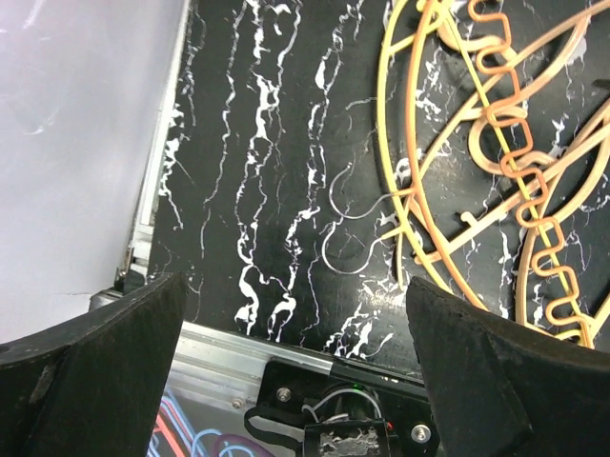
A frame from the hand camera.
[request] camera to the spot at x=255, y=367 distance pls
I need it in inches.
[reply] Along the camera's viewing axis, the spot at x=255, y=367 is 16.3 inches out.
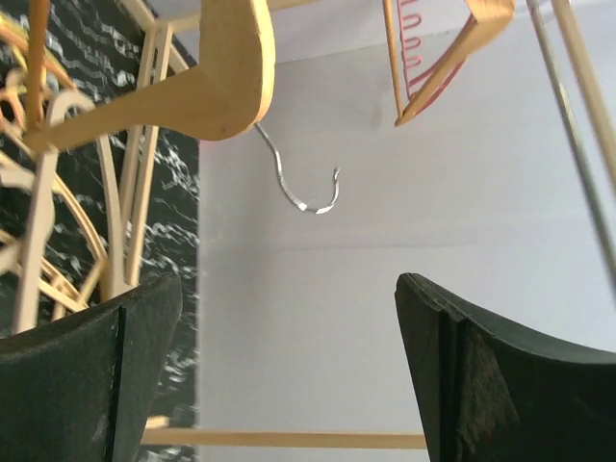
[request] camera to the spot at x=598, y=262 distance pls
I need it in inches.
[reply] Along the camera's viewing axis, the spot at x=598, y=262 is 24.4 inches out.
